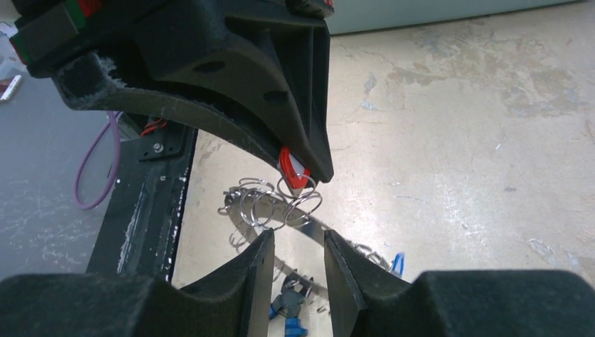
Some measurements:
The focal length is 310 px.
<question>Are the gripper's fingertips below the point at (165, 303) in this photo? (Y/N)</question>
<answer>N</answer>
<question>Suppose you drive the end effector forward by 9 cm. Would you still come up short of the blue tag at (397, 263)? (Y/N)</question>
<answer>N</answer>
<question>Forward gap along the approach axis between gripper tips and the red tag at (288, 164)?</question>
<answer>approximately 0.011 m</answer>
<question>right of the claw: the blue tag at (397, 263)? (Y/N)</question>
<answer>Y</answer>
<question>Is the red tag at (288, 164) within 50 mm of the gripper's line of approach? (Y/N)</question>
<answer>Y</answer>
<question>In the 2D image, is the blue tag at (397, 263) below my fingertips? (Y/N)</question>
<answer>Y</answer>
